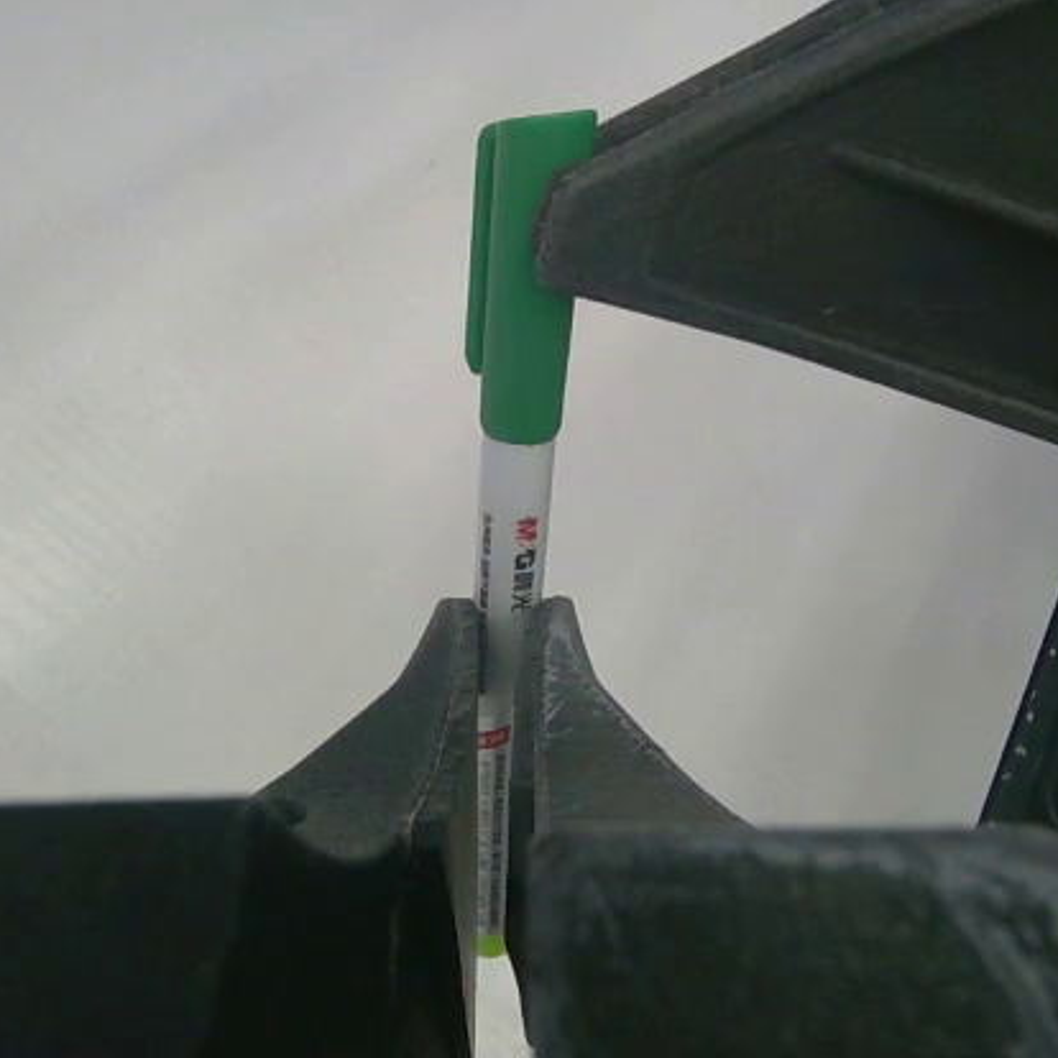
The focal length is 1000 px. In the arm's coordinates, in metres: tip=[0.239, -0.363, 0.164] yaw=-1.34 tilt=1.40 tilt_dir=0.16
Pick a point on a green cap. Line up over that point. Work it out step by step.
Green cap: pixel (520, 323)
Where the gripper would land: (510, 620)
Error right in the picture ≈ -0.013 m
Error up in the picture ≈ 0.022 m
Picture right, in the arm's axes = (cos(yaw), sin(yaw)) = (cos(-1.34), sin(-1.34)) = (0.229, -0.973)
Picture up, in the arm's axes = (-sin(yaw), cos(yaw)) = (0.973, 0.229)
Move = error right × picture right + error up × picture up = -0.013 × (0.229, -0.973) + 0.022 × (0.973, 0.229) = (0.018, 0.018) m
Goal = tip + move = (0.239, -0.363) + (0.018, 0.018) = (0.257, -0.345) m
Distance to move = √(0.018² + 0.018²) = 0.025 m
Lined up before the move (within 0.02 m)? 0.025 ≥ 0.02, so no
